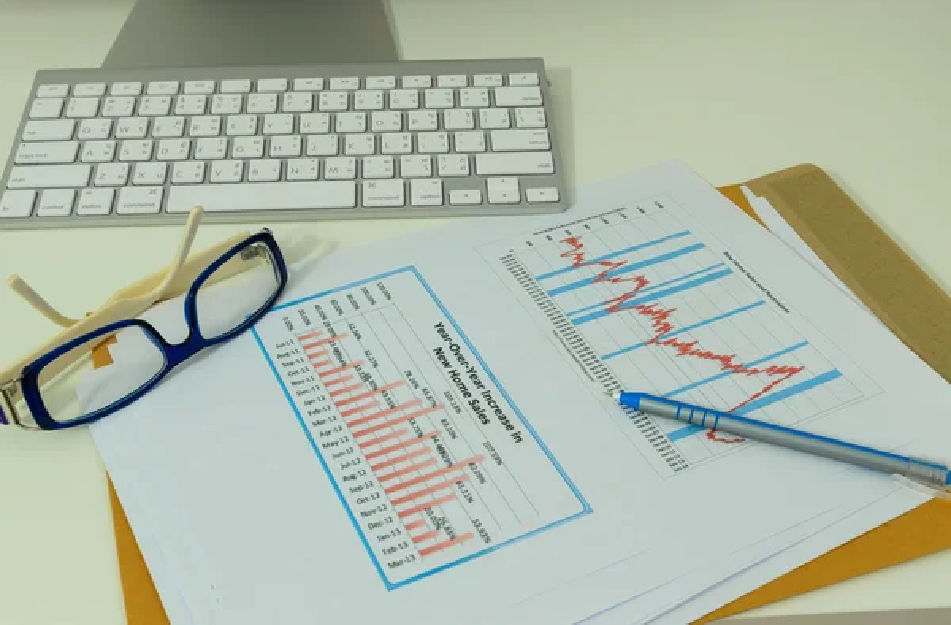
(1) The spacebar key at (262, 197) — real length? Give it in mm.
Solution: About 91 millimetres.
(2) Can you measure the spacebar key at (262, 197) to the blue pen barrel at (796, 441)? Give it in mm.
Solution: About 284 millimetres.
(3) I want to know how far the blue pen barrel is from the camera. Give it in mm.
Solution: About 612 millimetres.
